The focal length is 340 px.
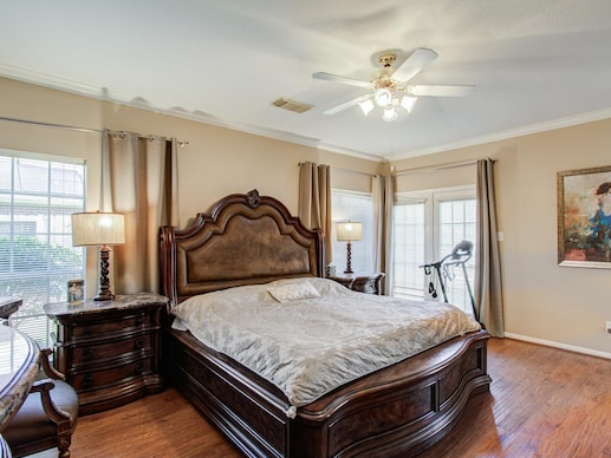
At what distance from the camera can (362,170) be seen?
584 cm

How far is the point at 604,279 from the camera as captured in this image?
12.4 feet

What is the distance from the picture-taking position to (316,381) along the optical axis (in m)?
1.82

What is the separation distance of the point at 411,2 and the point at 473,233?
12.1 ft

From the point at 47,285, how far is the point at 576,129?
232 inches

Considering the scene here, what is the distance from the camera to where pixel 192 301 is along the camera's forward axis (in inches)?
126

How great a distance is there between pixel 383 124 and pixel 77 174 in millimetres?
3395

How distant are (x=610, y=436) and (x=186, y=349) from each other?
327cm

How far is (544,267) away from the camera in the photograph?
425 centimetres

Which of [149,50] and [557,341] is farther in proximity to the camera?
[557,341]

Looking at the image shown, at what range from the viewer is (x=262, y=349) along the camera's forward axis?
2.16 m

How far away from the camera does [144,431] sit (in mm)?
2488

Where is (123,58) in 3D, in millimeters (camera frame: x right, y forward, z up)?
(-1429, 2741, 1340)

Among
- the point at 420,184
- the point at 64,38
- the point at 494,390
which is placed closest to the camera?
the point at 64,38

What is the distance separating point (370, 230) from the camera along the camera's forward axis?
596 cm

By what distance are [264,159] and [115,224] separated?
6.80 feet

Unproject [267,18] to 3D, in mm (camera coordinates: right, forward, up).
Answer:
(-240, 2215, 1351)

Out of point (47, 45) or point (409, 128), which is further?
point (409, 128)

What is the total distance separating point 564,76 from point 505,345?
3141mm

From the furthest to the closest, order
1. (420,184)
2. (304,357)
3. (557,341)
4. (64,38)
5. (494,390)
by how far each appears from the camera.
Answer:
(420,184) > (557,341) > (494,390) > (64,38) > (304,357)

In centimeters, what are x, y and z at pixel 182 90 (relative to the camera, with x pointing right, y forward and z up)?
(-118, 334, 133)

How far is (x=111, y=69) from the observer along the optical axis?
114 inches
